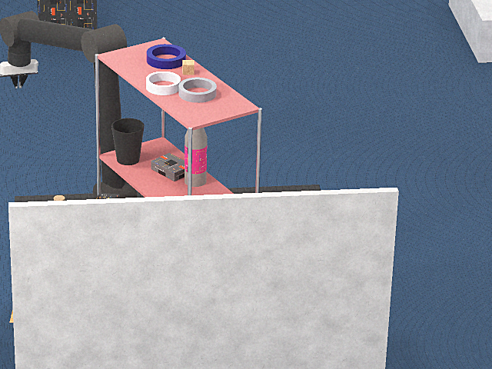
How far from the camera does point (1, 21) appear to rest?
222.70 inches

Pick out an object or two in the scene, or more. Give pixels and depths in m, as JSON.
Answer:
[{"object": "cup", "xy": [127, 140], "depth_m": 5.126}]

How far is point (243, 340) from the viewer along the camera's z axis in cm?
475.6

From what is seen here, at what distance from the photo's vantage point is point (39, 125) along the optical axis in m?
7.37

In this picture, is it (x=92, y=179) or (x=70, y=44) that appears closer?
(x=70, y=44)

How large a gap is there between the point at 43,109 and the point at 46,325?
2.92 metres

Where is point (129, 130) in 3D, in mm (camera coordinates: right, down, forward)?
(-322, -150, 5200)

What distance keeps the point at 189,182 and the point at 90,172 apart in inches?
90.86

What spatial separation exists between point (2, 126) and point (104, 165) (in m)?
2.05

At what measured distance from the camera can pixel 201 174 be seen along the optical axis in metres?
5.07

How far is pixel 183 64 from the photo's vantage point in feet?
16.30

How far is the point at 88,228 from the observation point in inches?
178.59

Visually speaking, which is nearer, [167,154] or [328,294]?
[328,294]

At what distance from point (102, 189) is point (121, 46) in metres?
0.44

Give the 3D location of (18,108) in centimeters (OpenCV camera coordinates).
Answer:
(-90.6, -30.2, 749.2)

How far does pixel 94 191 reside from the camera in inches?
214.56

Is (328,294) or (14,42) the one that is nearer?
(328,294)

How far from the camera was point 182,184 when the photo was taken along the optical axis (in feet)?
16.70
